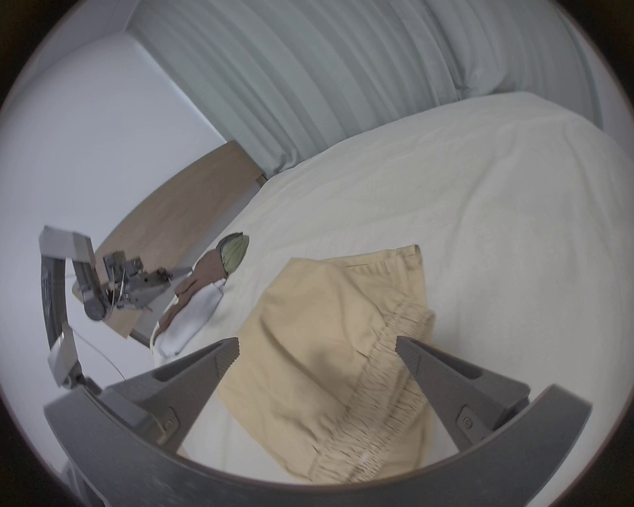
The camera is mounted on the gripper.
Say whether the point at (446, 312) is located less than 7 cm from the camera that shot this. Nope
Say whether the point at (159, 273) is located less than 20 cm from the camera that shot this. Nope
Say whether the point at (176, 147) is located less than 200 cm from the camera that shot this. Yep
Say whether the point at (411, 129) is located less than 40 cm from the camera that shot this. Nope
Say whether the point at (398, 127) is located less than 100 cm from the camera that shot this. Yep
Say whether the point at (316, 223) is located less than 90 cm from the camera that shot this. Yep
